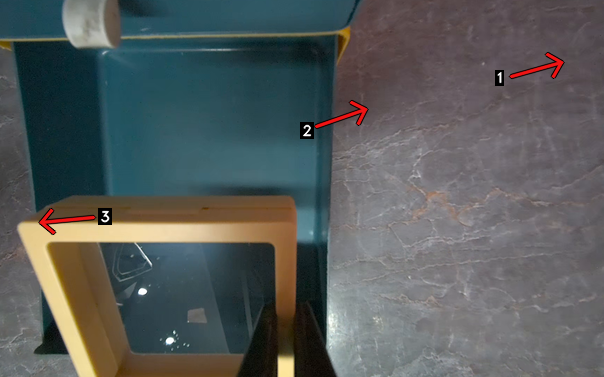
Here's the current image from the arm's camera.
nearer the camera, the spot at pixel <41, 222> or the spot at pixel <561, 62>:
The spot at pixel <41, 222>.
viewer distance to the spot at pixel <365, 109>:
19.2 cm.
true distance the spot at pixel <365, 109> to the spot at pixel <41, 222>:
19.4 cm.
